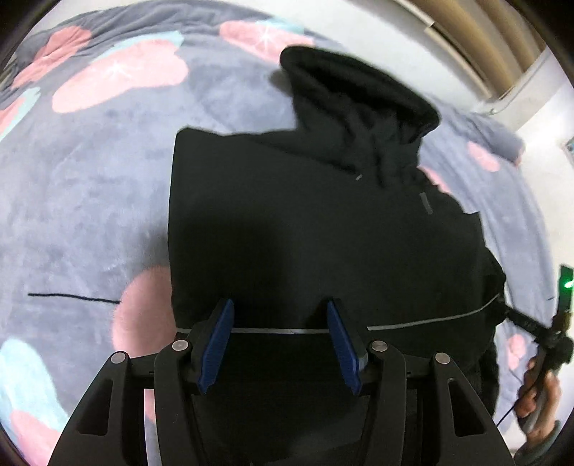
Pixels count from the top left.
Query: I want to know how far the surface at <349, 250> is from the camera. (in millimetres)
Result: 153 mm.
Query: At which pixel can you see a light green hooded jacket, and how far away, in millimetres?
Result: I don't see a light green hooded jacket.
Query: How far are the black hooded jacket at pixel <323, 229> and the surface at <253, 369> from each other? (in millimetres)
Result: 101 mm.
Query: I need to know: is the surface at <367, 319> nearer the camera than the surface at <302, 353> is? Answer yes or no.
Result: No.
